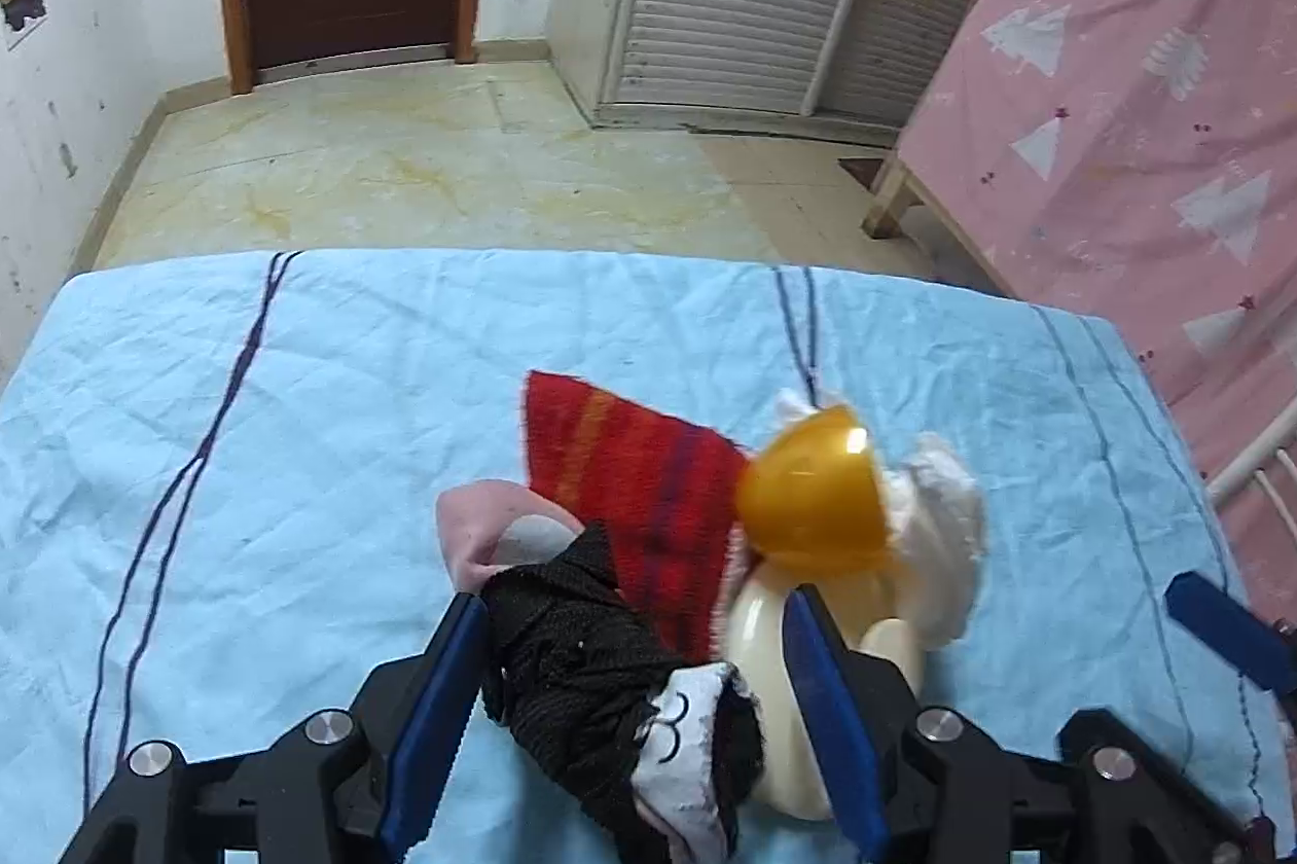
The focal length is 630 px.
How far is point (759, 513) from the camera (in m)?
0.143
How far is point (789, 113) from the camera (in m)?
1.889
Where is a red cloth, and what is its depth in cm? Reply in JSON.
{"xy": [658, 478], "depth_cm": 16.1}
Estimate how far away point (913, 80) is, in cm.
190.6
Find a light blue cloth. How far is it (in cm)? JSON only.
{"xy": [379, 395], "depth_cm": 19.0}
